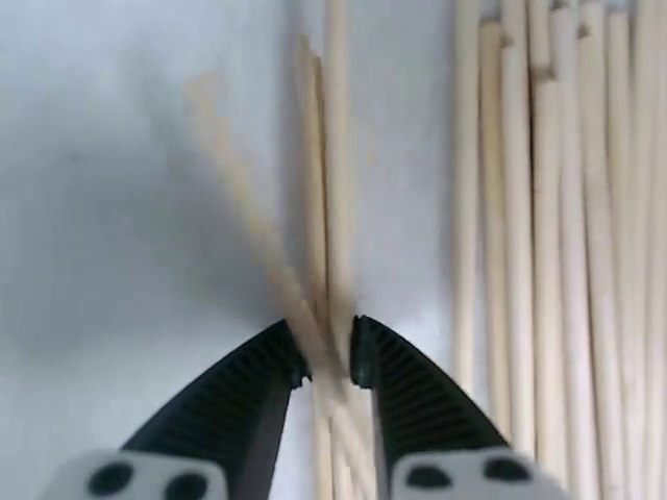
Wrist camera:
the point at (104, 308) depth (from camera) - 4.7 inches
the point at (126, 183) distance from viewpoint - 4.5 inches
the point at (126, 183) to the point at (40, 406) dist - 2.5 inches
